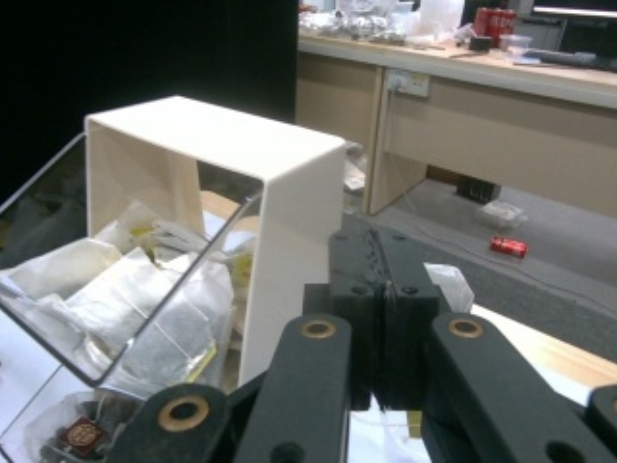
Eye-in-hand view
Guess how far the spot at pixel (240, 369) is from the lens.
It's about 8.4 inches away.
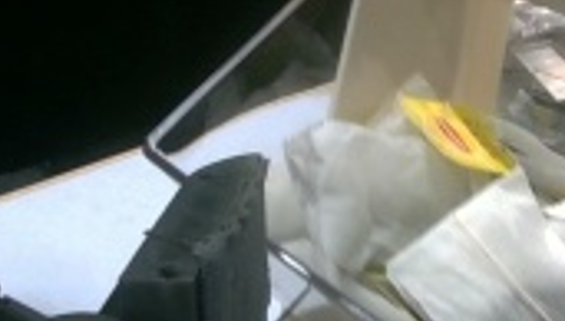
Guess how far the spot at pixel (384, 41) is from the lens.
It's about 9.1 inches away.
